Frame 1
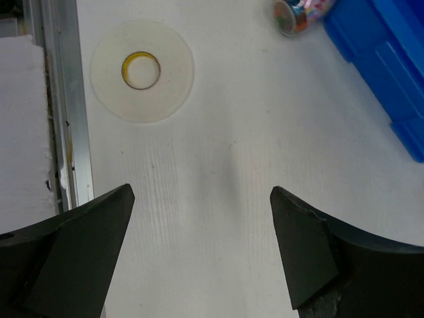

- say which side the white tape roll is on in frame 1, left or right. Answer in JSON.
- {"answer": "left"}
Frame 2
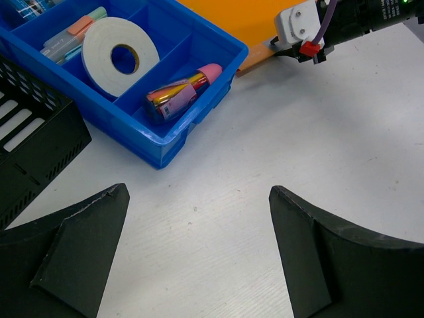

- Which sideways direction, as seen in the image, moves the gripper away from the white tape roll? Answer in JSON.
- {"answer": "right"}
